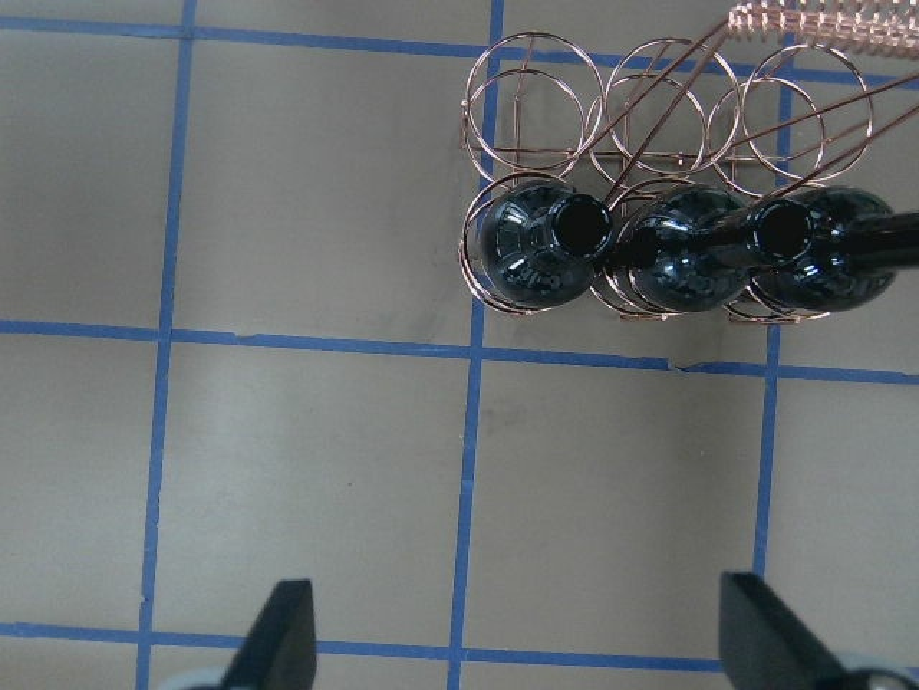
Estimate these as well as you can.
The gripper tips — how far from the bottle mouths at x=583, y=229?
1. 43 cm
2. 26 cm
3. 70 cm
4. 16 cm
=> 4. 16 cm
